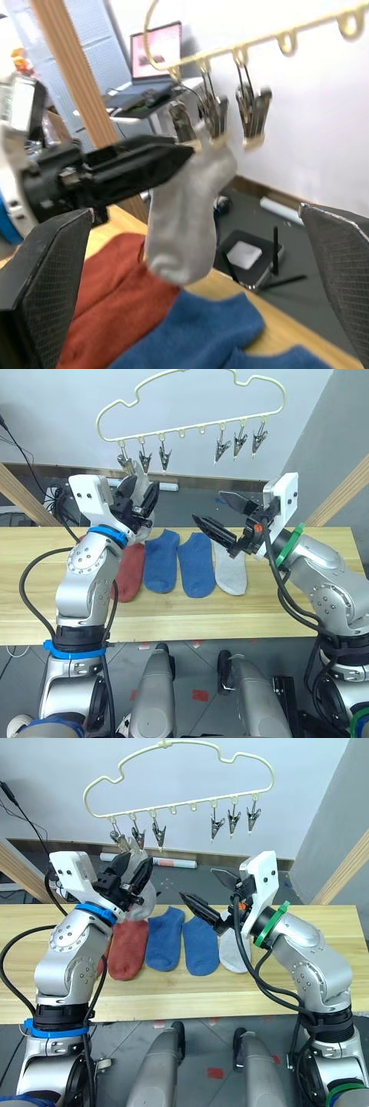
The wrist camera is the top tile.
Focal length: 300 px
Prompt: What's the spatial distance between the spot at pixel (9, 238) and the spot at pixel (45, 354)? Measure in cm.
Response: Looks like 16.4cm.

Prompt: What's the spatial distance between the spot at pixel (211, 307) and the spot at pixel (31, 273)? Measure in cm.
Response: Looks like 31.0cm.

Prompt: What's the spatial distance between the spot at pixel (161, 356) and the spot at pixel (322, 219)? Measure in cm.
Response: Looks like 27.5cm.

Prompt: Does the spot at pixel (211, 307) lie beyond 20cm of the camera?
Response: Yes.

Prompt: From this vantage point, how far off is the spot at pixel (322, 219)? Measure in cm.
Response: 9.5cm or so.

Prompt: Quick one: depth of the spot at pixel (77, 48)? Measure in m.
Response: It's about 0.500m away.

